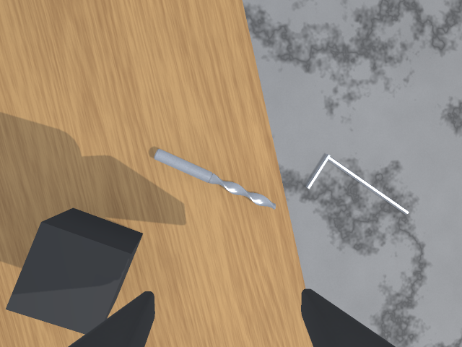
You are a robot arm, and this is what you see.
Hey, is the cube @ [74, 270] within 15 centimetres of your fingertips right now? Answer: Yes.
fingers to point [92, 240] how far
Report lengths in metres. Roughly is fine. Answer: 0.07
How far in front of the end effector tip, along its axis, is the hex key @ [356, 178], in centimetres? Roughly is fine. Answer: 8
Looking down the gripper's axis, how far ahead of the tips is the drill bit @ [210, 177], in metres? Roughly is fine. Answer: 0.07
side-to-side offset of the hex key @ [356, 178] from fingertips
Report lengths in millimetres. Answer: 81 right
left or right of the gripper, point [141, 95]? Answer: left
